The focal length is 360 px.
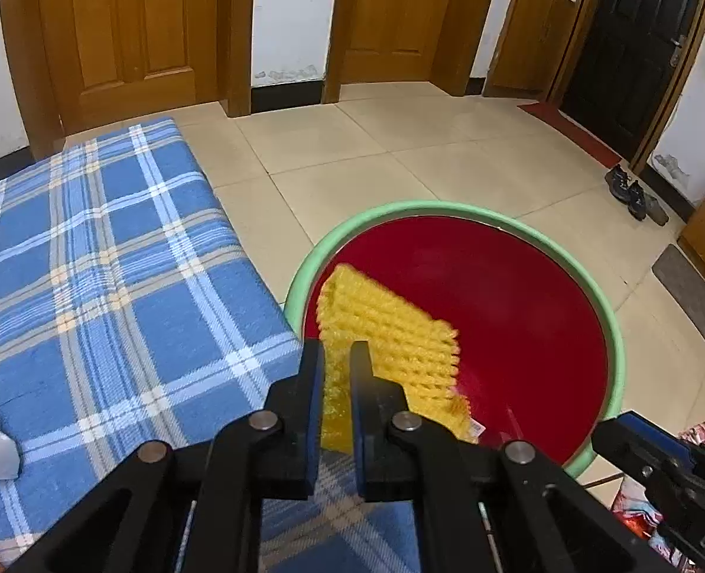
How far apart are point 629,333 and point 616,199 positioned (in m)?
0.951

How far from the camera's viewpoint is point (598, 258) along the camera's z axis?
1.170 m

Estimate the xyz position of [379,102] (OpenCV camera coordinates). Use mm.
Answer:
(139, -923, 1661)

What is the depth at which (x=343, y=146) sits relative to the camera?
1.339 meters

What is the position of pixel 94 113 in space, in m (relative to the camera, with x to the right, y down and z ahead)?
(-1.142, -0.739, 1.172)

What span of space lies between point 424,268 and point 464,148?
137.4cm

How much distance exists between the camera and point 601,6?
5.021 ft

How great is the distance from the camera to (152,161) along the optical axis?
24.9 centimetres

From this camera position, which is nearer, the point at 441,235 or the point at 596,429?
the point at 596,429

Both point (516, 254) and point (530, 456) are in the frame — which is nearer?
point (530, 456)

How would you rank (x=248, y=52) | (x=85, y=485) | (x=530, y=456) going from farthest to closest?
(x=248, y=52) → (x=85, y=485) → (x=530, y=456)

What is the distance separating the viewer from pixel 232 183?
1.120m

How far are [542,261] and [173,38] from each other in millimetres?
1608

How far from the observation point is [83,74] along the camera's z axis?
3.328 feet

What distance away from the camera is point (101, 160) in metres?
0.244

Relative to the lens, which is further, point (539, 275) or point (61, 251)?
point (539, 275)

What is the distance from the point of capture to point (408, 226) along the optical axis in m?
0.294

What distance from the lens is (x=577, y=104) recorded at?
2110 millimetres

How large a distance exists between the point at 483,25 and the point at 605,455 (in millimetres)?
2205

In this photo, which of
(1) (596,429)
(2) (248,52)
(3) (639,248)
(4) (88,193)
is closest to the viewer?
(1) (596,429)

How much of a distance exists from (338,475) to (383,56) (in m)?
2.079

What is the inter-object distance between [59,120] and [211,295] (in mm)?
1650

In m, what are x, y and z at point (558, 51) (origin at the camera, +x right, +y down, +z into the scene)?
(1.541, -1.678, 1.938)
